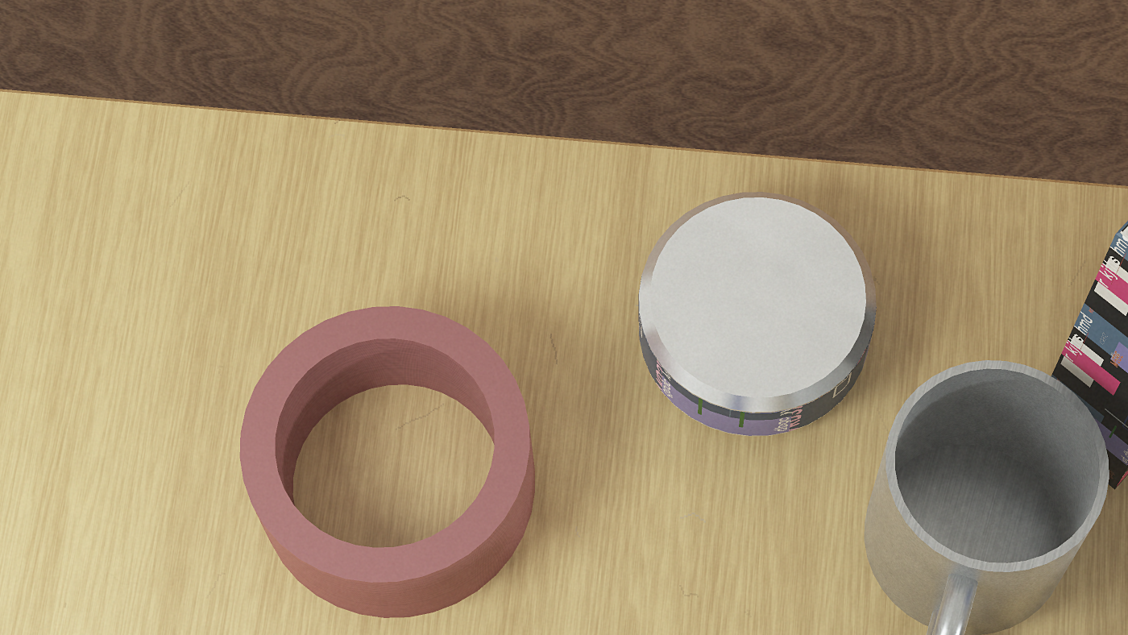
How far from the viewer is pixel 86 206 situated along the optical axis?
0.946 meters

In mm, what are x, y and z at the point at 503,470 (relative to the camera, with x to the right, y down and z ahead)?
(-21, 52, 853)

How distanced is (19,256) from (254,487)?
0.154 m

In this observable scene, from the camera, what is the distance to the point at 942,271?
92.7 cm

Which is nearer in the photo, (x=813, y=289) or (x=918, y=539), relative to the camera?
(x=918, y=539)

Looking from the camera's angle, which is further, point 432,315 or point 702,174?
point 702,174

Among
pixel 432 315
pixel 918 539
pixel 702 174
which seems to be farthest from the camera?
pixel 702 174

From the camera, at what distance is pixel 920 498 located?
891mm

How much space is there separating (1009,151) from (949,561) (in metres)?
0.617

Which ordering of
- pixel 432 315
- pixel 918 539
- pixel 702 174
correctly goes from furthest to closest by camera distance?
pixel 702 174 → pixel 432 315 → pixel 918 539

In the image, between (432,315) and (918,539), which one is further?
(432,315)

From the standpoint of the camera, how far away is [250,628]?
2.902 ft

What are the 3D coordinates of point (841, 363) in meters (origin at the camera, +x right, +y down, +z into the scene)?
(0.098, 0.016, 0.878)

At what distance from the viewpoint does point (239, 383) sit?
3.013ft

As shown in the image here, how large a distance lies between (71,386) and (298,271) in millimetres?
94

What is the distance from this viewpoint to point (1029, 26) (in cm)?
124.7

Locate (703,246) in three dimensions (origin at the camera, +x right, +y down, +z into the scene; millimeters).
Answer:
(50, -26, 895)

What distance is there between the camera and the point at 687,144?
55.86 inches

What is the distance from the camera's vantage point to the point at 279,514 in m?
0.849

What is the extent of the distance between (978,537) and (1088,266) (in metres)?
0.116

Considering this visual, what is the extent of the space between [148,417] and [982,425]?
0.303m

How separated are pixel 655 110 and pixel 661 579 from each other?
53.8cm

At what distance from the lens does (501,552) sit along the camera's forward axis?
2.868 feet
